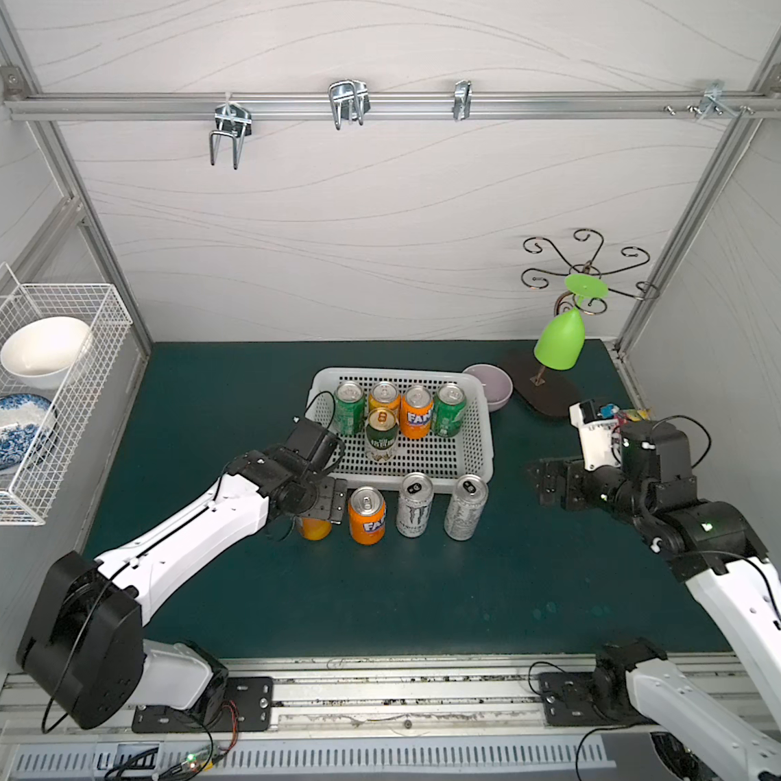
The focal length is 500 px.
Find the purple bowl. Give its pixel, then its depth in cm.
(498, 383), 112.1 cm
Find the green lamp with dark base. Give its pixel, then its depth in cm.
(545, 383), 115.4 cm
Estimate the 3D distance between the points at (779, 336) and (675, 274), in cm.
32.0
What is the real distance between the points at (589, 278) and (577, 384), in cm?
31.8
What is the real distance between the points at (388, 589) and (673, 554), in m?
0.483
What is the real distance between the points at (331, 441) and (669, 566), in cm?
41.6
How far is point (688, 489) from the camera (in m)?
0.547
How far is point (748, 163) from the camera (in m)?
0.909
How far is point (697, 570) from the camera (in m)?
0.489
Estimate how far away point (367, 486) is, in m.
0.865
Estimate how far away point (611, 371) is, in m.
1.222
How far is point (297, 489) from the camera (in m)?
0.605
